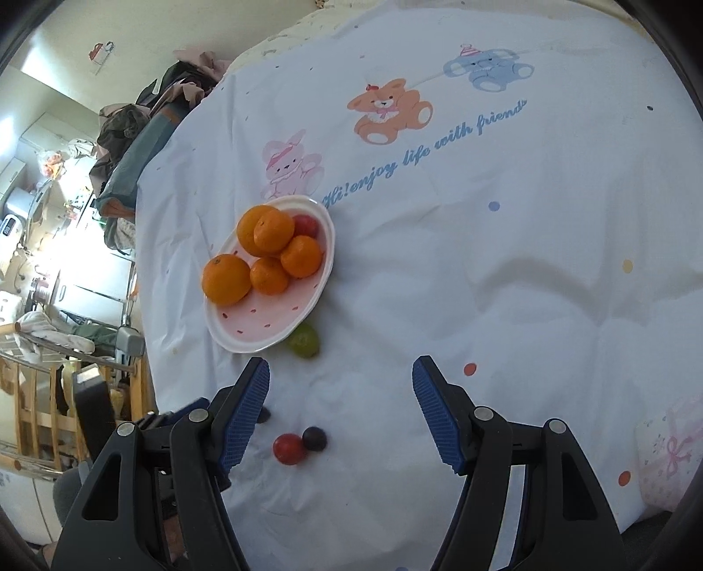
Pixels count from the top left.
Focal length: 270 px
Question: Which is more close to camera, the bedsheet at pixel (516, 203) or the smooth yellow-orange orange at pixel (225, 282)? Reply in plain English.
Answer: The bedsheet.

Question: From this photo, how wide is the green fruit? Reply in plain English.
Answer: Approximately 0.030 m.

